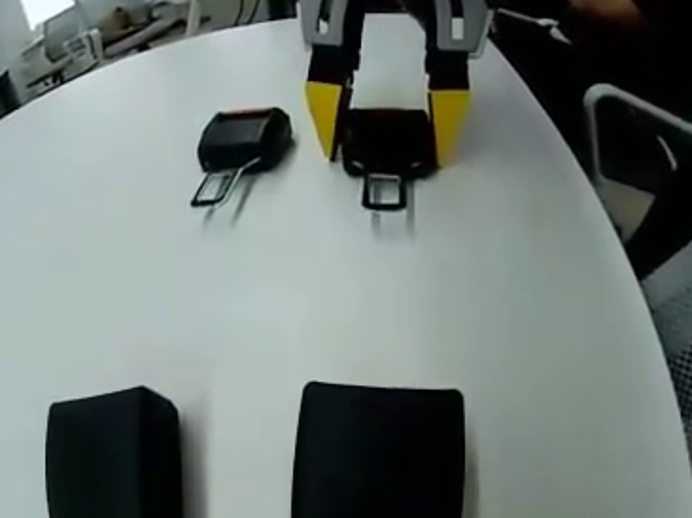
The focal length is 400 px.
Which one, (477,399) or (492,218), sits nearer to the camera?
(477,399)

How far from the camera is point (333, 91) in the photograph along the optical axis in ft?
0.69

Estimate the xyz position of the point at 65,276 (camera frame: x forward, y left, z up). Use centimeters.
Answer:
(19.4, 16.4, -0.1)

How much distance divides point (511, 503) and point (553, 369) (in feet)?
0.19

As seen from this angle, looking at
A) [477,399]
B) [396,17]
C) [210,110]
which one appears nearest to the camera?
[477,399]

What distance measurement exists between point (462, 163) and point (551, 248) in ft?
0.25

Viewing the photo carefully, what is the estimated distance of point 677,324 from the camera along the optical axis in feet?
0.49

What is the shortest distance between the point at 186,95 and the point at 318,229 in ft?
0.78

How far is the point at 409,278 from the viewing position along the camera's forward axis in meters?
0.17

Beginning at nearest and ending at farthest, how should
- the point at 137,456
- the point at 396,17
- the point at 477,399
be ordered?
the point at 137,456 → the point at 477,399 → the point at 396,17

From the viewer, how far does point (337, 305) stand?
16.7 centimetres

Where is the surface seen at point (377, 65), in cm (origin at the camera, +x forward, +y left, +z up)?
(34.0, -2.6, 18.2)

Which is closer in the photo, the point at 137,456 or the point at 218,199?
the point at 137,456

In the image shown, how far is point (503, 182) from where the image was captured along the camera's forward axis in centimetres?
22.0

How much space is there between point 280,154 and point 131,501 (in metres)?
0.20

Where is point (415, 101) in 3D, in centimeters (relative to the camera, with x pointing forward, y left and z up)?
(28.7, -5.0, 12.3)

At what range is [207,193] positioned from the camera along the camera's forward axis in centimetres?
22.1

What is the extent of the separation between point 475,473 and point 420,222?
0.399 feet

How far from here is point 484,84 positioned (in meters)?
0.32

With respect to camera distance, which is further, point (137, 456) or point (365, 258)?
point (365, 258)

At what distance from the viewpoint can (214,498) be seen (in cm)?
11.6

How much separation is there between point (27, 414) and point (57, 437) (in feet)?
0.22

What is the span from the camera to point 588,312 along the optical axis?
0.16m
